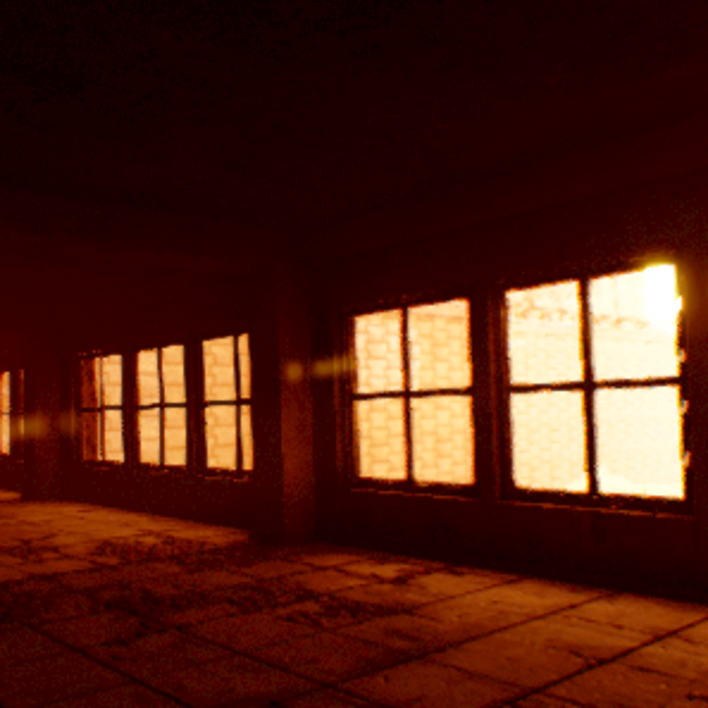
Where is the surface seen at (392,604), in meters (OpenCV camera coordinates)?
(0.19, 1.42, 4.39)

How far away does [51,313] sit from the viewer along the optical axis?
33.1ft

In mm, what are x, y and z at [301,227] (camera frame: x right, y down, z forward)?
(-483, -1051, 6515)

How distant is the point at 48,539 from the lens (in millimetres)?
6460

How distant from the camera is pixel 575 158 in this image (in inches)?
204

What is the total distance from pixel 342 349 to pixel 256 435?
105cm

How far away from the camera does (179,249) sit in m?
5.79

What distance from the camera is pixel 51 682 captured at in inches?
115

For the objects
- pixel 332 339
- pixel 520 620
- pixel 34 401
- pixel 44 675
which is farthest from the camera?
pixel 34 401

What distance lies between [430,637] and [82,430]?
7454 mm

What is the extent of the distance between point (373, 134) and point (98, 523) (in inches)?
200

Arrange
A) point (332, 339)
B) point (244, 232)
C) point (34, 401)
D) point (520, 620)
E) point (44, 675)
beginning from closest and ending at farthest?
point (44, 675)
point (520, 620)
point (244, 232)
point (332, 339)
point (34, 401)

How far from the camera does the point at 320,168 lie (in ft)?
16.3

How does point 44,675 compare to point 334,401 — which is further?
point 334,401

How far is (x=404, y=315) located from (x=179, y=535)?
2.81m

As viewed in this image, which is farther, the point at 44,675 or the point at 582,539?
the point at 582,539

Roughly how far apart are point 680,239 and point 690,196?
0.24 meters

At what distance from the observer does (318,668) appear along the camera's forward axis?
324cm

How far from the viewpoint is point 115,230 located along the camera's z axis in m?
5.38

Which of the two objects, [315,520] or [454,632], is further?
[315,520]

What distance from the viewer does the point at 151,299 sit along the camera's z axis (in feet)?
27.7

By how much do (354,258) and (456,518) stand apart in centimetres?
227

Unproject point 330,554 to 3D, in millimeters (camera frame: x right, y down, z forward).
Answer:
(-214, 1555, 5905)
